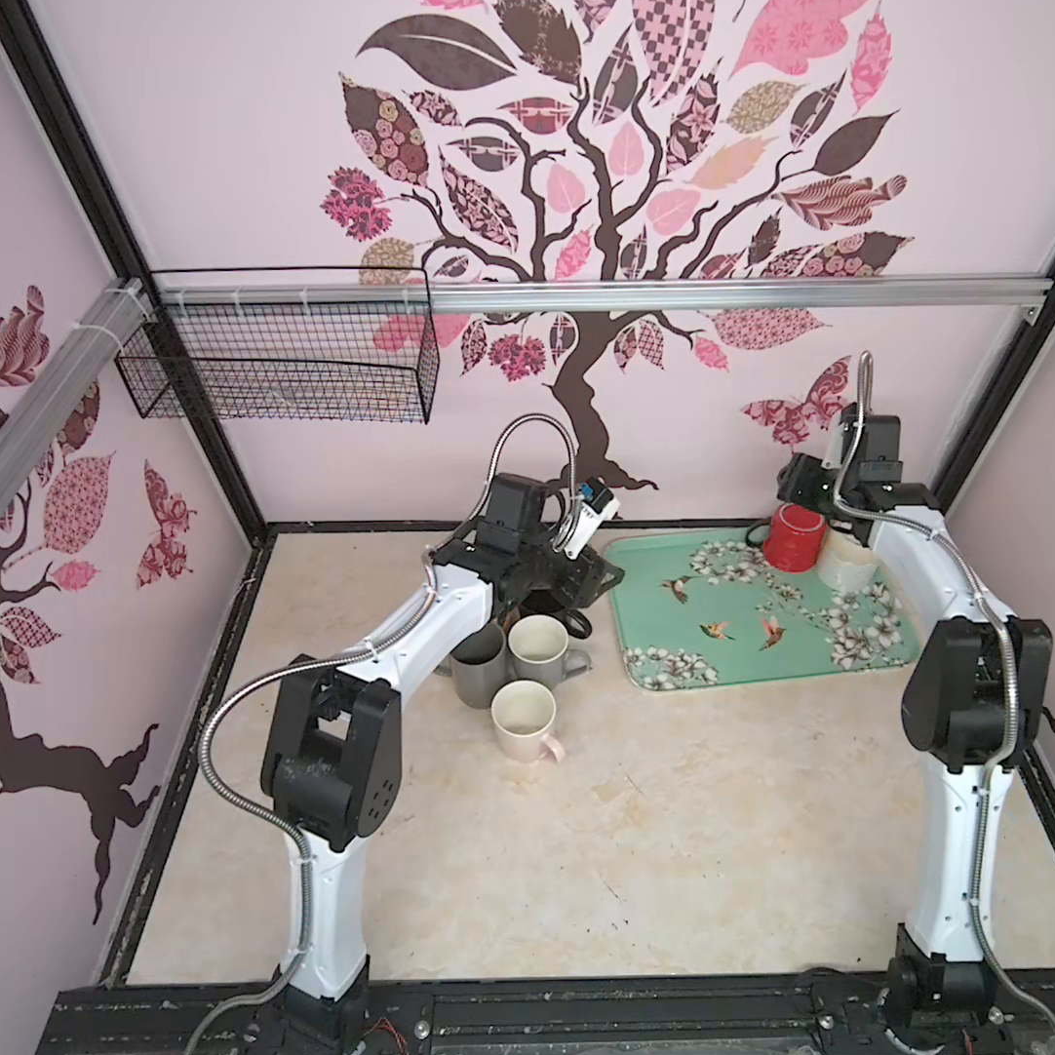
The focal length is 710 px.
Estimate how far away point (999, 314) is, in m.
1.013
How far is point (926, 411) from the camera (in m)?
1.148
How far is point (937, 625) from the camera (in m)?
0.606
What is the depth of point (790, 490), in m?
0.930
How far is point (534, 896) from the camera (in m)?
0.847
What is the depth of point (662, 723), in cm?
99.0
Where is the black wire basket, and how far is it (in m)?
(376, 331), 0.954 m
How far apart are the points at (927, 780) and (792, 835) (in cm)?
27.9
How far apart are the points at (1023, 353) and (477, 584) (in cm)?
86.7
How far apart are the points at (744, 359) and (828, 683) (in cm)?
49.6
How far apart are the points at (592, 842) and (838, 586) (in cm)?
58.3
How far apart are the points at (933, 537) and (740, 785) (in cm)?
41.4
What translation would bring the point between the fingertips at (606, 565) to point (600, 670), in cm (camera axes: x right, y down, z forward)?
-0.3, 15.1, 11.7
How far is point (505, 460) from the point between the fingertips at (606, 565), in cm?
24.2
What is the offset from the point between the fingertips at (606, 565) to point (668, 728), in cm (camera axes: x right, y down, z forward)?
9.0, 22.7, 6.2
